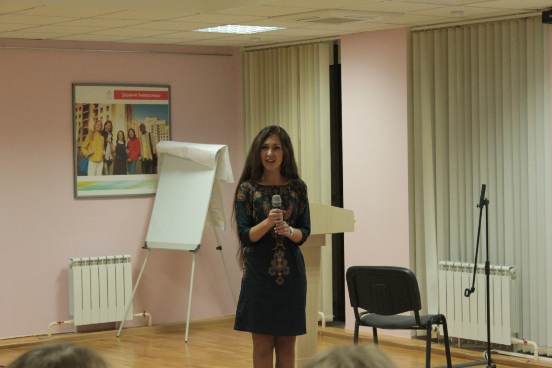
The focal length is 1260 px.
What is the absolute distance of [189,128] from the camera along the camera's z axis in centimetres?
1263

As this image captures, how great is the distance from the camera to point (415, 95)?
10.7 m

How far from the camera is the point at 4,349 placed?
1069cm

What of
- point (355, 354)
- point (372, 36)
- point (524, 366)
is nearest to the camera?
point (355, 354)

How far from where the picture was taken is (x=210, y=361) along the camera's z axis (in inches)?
394

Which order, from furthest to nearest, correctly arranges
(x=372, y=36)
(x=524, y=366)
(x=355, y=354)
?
(x=372, y=36)
(x=524, y=366)
(x=355, y=354)

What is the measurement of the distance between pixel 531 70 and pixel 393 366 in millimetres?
7610

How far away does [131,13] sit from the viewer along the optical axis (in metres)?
9.03

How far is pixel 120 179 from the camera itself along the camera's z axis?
11916 mm

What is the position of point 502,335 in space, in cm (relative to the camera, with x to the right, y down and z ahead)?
(173, 116, 959)

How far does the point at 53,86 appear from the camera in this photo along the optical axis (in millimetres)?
11384

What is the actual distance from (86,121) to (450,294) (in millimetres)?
3764

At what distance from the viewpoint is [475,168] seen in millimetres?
10053

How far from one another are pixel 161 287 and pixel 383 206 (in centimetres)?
259

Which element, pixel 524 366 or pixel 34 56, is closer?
pixel 524 366

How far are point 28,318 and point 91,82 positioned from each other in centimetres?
226

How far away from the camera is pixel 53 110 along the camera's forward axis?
448 inches

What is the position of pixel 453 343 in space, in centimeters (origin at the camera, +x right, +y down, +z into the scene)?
(149, 133, 1052)

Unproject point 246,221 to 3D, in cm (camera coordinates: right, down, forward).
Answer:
(-15, 19, 637)

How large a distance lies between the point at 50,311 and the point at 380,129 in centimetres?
339

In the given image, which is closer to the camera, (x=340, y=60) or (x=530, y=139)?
(x=530, y=139)

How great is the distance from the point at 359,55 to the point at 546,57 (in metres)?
2.37
